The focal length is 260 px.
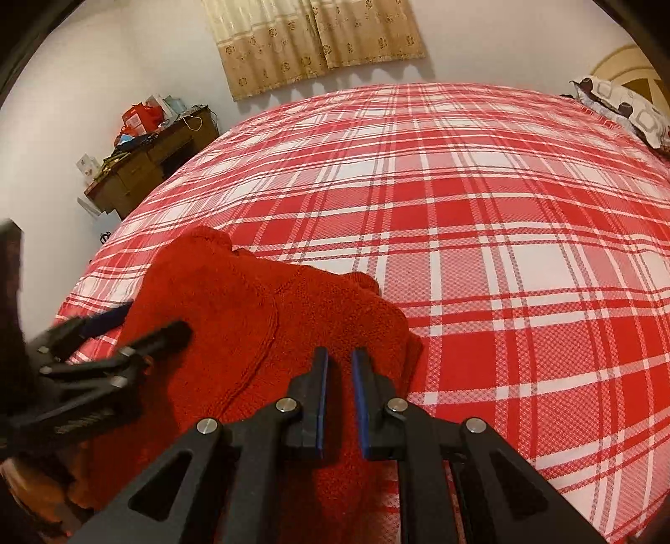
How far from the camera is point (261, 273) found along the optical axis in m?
0.14

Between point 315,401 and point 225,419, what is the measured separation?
49mm

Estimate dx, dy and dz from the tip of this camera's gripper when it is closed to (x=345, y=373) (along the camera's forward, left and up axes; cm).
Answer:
(-2.3, -0.3, 0.0)

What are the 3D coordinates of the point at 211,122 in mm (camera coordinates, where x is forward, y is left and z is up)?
(1689, 1093, 1437)

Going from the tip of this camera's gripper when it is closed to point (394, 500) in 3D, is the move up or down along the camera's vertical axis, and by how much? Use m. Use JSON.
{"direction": "down", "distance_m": 0.061}

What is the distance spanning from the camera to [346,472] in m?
0.08

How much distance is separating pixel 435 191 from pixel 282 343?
192mm

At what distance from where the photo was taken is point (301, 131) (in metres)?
0.47

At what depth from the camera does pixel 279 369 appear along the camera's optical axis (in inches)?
4.25

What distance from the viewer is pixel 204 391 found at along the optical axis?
105 mm

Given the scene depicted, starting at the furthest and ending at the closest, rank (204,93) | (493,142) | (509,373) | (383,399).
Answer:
1. (204,93)
2. (493,142)
3. (509,373)
4. (383,399)

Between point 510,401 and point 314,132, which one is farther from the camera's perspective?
point 314,132

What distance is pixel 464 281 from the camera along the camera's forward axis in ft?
0.49

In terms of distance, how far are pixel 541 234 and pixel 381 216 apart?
0.451 feet

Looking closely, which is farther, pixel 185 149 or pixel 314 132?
pixel 185 149

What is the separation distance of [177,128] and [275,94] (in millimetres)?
798

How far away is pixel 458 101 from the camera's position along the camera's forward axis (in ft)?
1.44

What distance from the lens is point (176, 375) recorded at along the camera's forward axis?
0.374ft

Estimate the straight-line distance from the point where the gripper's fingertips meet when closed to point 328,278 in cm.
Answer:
4.2

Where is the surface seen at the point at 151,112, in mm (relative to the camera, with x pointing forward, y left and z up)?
(1322, 1536, 1453)

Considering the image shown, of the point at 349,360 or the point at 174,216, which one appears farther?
the point at 174,216

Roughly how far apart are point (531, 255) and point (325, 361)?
158mm

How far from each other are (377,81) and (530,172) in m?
1.76

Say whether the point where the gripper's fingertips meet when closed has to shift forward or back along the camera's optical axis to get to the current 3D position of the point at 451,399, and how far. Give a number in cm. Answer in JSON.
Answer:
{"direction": "back", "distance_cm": 1.9}

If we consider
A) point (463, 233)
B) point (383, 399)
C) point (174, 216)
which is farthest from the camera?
point (174, 216)

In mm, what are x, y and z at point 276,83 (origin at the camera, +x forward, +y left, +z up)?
(1414, 452, 1513)

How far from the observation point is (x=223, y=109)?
1.66 m
